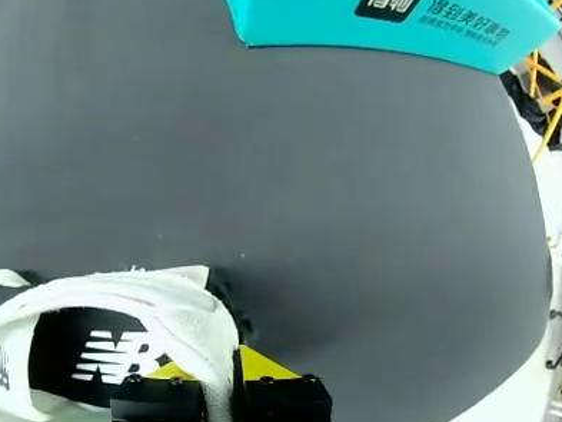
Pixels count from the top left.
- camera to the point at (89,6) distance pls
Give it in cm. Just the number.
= 23.1
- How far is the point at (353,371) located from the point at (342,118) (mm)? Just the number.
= 216
